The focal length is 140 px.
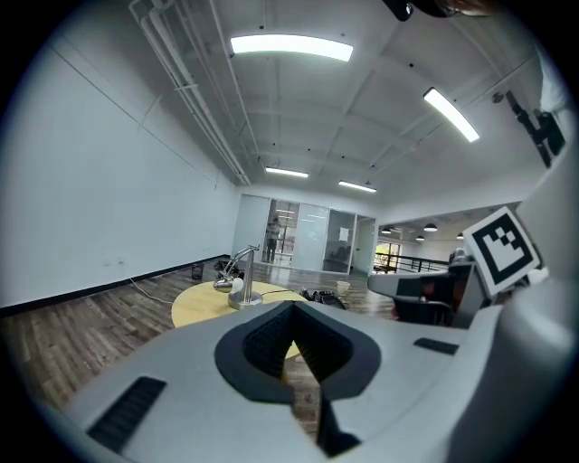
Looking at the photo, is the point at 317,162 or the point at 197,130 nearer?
the point at 197,130

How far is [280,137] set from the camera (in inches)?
139.12

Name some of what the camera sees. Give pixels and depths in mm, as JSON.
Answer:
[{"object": "lamp", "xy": [249, 277], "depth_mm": 548}]

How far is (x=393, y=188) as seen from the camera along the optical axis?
423.8 centimetres

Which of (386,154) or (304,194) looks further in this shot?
(304,194)

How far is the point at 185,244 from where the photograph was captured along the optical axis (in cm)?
254.6

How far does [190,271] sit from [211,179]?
7.795 feet

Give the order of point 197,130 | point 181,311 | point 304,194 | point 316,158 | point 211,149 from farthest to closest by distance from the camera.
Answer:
1. point 304,194
2. point 316,158
3. point 211,149
4. point 197,130
5. point 181,311

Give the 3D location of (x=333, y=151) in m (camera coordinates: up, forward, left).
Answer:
(2.508, 3.762, -1.296)

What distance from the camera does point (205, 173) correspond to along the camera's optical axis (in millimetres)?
2920

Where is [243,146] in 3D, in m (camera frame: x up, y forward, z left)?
(2.465, 3.438, 1.368)

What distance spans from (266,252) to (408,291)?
494.6cm

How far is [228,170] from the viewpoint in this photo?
401.4cm

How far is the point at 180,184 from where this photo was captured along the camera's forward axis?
7.106 ft

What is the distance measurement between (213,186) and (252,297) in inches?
149.72

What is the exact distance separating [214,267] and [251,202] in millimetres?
2740

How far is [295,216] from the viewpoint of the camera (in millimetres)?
5005

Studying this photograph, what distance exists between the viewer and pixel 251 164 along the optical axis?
448.2 cm
